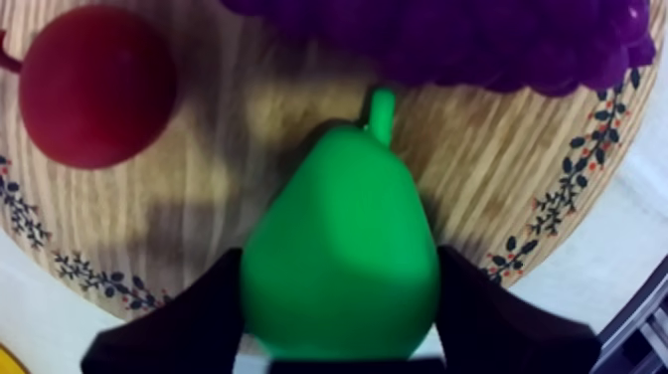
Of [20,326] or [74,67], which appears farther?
[20,326]

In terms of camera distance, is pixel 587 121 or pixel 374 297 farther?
pixel 587 121

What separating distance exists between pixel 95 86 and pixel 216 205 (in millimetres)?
79

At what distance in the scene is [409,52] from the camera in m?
0.09

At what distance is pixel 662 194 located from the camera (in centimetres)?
17.4

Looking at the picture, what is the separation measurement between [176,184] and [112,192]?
0.03m

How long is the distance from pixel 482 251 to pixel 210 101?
0.13 meters

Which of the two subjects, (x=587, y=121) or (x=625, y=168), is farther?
(x=625, y=168)

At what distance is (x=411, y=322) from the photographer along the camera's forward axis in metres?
0.10

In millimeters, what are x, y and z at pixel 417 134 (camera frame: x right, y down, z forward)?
(33, -21, 147)

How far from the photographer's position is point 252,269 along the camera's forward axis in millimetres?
109

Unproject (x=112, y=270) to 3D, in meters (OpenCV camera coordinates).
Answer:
(-0.103, 0.037, 0.155)

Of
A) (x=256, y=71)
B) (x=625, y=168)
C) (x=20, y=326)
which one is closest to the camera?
(x=256, y=71)

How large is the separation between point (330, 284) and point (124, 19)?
90mm

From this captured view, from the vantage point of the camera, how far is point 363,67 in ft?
0.43

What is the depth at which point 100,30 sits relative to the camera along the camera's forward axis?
79 millimetres

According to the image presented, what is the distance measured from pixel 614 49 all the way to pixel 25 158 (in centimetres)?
21.3

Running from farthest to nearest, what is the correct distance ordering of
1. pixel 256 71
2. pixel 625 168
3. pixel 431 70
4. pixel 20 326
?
pixel 20 326 → pixel 625 168 → pixel 256 71 → pixel 431 70

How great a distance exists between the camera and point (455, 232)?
16.5cm

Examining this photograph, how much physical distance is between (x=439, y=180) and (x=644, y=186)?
138mm

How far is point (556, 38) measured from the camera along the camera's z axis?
8.1cm

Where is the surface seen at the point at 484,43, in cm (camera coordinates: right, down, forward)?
(3.8, -3.6, 8.5)

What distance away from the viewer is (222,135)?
14.0 centimetres
